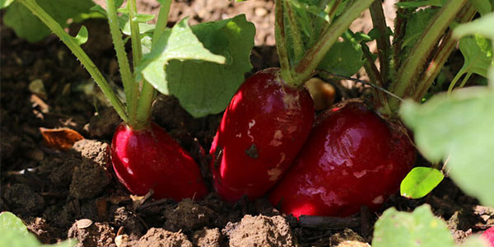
Tell me how far into the scene the green leaf at <212, 76> sits, measured from the camera. (in centimeters) No need to be exact. Number only. Answer: 27
9 cm: is the red radish at <345, 164> wider than that? Answer: Nope.
Before I go further, how long is the dirt clod at <90, 170> in centimeters? No need to be exact. Number only. Answer: 2
Measured side to side, is the fallen leaf at <60, 137> larger than 2 cm? Answer: Nope.
